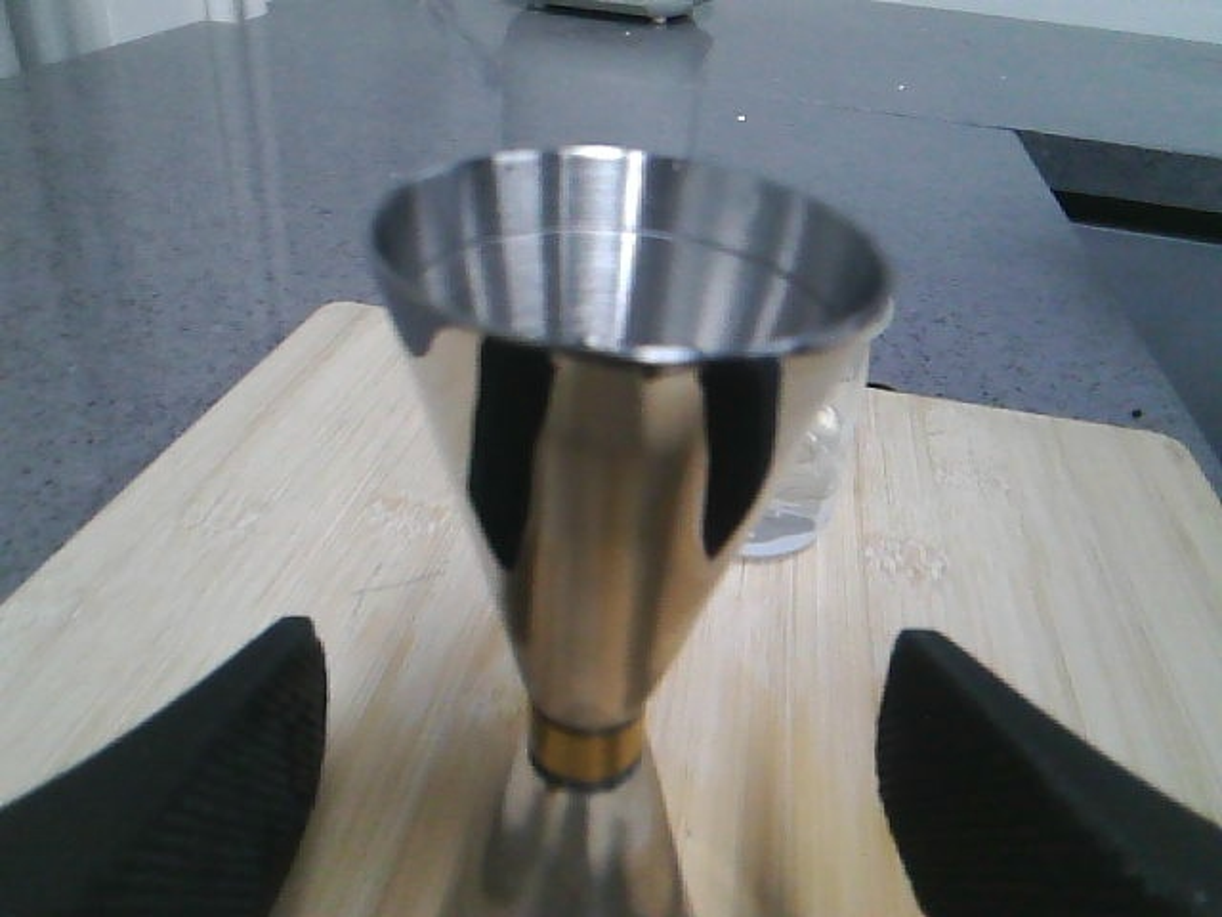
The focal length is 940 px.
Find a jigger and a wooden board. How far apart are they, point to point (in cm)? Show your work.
Jigger: at (631, 323), depth ≈ 10.5 cm
Wooden board: at (1054, 543), depth ≈ 24.3 cm
Difference across the image ≈ 11.9 cm
Depth difference = 24.3 - 10.5 = 13.8 cm
Distance = sqrt(difference across the image^2 + depth difference^2) = sqrt(11.9^2 + 13.8^2) = 18.2 cm
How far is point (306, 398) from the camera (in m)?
0.27
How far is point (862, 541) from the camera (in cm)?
23.7
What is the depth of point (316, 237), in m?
0.41
